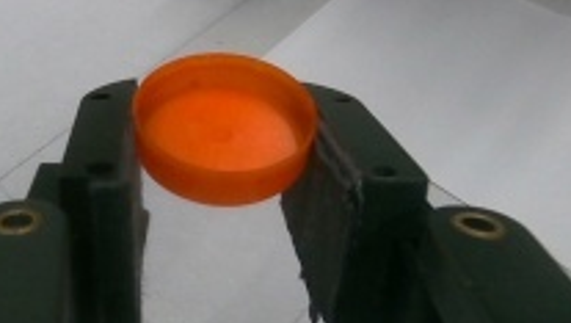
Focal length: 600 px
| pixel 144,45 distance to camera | 213 mm |
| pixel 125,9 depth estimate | 223 mm |
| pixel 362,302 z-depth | 91 mm |
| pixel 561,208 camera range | 200 mm |
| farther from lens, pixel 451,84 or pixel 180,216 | pixel 451,84 |
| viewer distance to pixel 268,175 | 96 mm |
